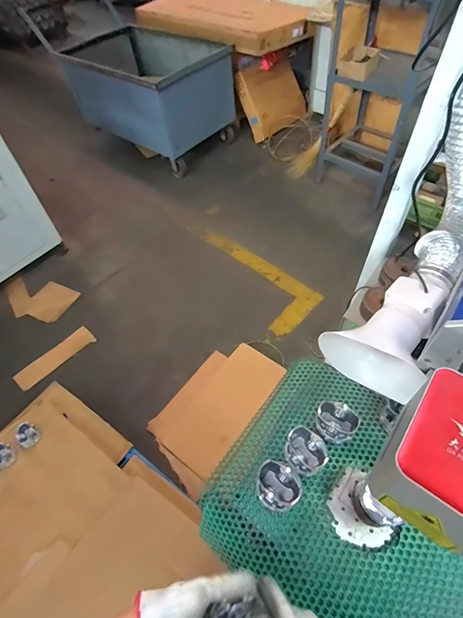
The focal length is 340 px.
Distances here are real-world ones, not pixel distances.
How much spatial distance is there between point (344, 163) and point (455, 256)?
1.90 m

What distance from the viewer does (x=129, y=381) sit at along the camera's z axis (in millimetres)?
1752

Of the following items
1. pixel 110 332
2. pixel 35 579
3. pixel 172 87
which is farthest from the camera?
pixel 172 87

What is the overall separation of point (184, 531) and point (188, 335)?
1028mm

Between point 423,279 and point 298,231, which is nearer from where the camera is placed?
point 423,279

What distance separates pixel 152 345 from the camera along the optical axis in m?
1.89

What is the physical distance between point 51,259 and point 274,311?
1.40 meters

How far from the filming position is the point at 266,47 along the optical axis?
232.7 cm

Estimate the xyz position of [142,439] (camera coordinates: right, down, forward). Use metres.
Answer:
(-0.427, 0.624, 1.659)

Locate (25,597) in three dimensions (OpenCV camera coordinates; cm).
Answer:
(-56.1, 78.7, 96.9)

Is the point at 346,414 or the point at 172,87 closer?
the point at 346,414

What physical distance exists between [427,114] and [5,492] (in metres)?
1.56

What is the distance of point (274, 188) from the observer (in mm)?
2437

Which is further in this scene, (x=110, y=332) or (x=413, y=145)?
(x=110, y=332)

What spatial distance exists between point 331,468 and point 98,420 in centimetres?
99.3

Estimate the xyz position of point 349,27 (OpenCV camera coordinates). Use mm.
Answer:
(726, -1734, 1990)

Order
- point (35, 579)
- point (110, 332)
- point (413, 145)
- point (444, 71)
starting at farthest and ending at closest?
point (110, 332), point (35, 579), point (413, 145), point (444, 71)

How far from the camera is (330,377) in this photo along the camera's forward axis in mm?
723

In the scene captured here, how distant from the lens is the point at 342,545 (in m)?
0.55

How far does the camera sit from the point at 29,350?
1.73 metres

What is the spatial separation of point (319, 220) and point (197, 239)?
91.8cm

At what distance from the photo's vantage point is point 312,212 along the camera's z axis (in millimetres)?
2346

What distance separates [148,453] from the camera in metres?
1.61
